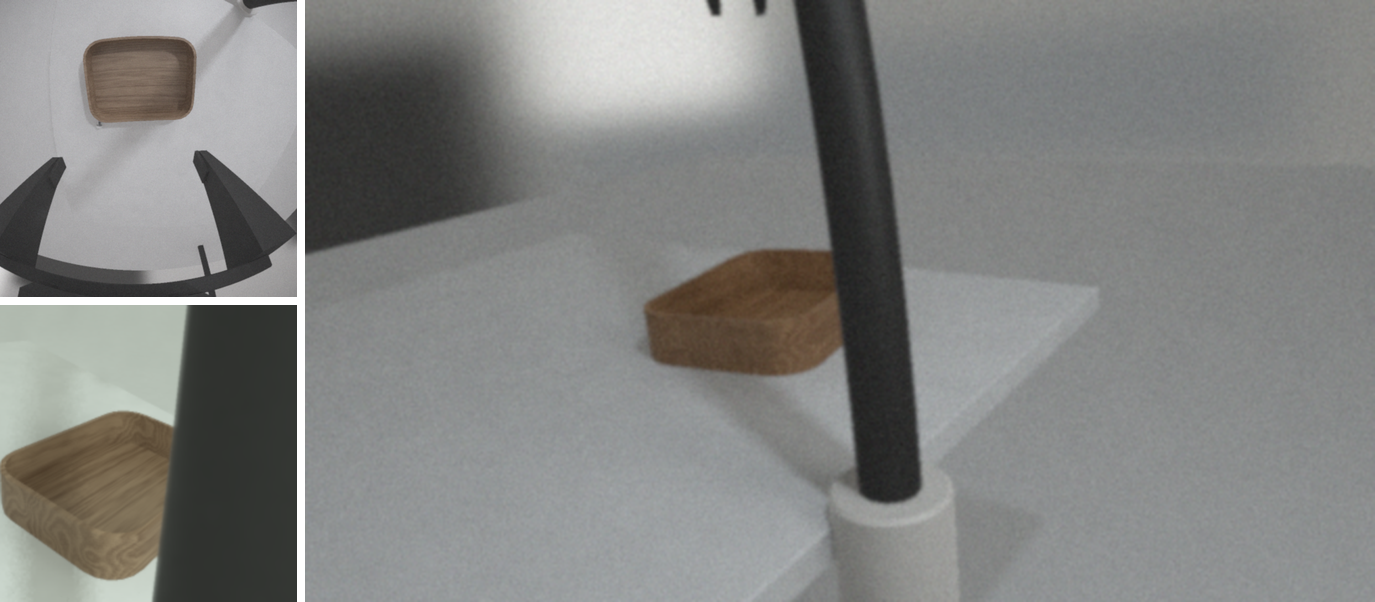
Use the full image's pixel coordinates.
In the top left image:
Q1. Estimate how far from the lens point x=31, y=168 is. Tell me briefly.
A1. That's 1.27m.

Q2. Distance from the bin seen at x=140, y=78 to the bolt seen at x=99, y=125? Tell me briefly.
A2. Looks like 0.18m.

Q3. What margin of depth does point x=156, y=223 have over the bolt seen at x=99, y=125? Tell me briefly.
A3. Just about 0.34m.

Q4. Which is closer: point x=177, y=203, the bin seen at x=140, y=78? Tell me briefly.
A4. The bin seen at x=140, y=78, I think.

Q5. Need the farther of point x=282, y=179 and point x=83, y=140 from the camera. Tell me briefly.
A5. It would be point x=282, y=179.

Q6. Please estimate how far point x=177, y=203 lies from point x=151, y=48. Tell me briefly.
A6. It's about 0.63m.

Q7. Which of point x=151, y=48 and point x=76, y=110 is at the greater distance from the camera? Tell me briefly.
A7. That would be point x=76, y=110.

